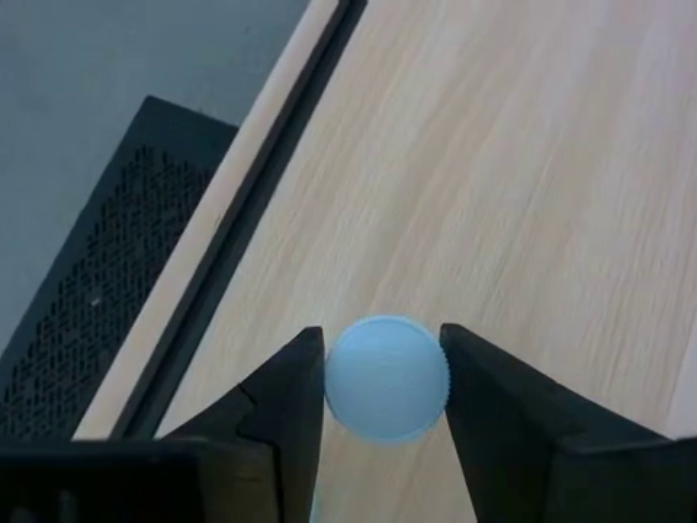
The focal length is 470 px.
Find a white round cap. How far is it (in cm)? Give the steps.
Position in the image: (385, 362)
Edges: (387, 315), (387, 443)
Size in the image = 443 − 315 = 128 px
True size ≈ 2.9 cm
Depth = focal length × true size ÷ size in the image = 470 × 2.9 ÷ 128 = 10.6 cm
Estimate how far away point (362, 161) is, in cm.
23.1
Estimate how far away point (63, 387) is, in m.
0.532
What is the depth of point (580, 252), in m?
0.213
